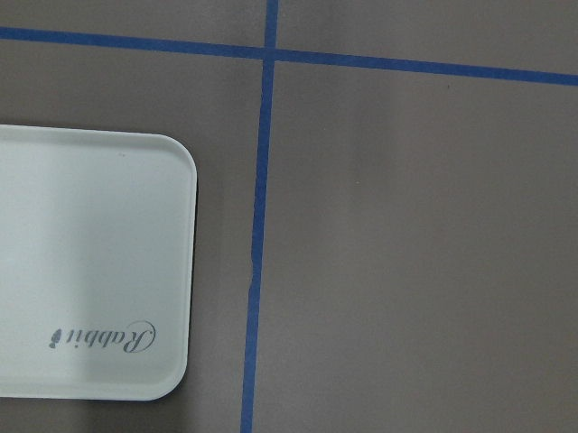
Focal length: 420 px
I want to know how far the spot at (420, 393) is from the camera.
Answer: ~38.4 cm
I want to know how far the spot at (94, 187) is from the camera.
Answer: ~35.8 cm
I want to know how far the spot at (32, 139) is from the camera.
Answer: ~35.3 cm
